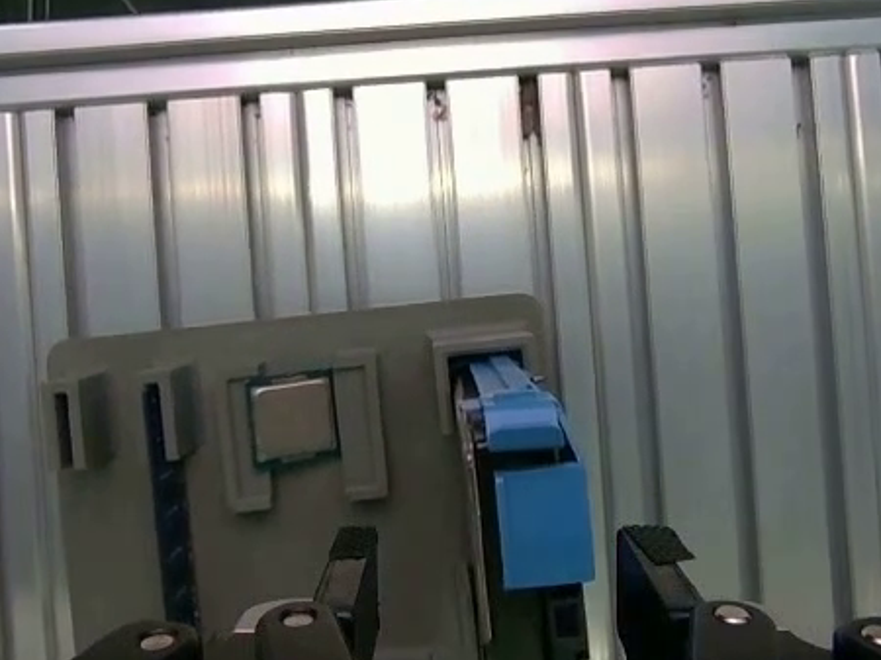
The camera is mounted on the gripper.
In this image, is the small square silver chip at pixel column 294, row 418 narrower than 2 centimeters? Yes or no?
No
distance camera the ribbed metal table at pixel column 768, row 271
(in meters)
0.336
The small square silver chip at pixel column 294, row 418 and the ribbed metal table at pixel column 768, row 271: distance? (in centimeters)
21.0
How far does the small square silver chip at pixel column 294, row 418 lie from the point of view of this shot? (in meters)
0.311
